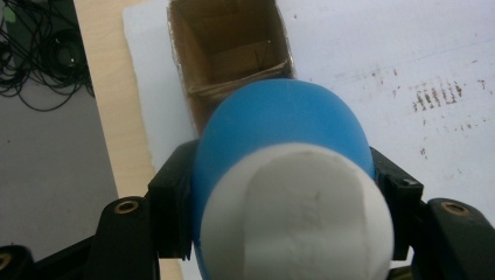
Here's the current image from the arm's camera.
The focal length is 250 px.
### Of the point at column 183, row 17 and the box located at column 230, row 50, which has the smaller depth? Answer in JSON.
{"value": "point at column 183, row 17"}

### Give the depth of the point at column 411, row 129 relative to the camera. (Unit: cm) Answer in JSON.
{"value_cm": 37.9}

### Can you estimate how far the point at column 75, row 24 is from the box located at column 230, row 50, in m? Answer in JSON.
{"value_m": 1.069}

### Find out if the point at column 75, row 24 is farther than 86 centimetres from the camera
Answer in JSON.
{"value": true}

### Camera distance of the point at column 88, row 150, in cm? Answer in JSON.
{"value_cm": 115.6}

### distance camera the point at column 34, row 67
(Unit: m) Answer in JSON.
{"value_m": 1.137}

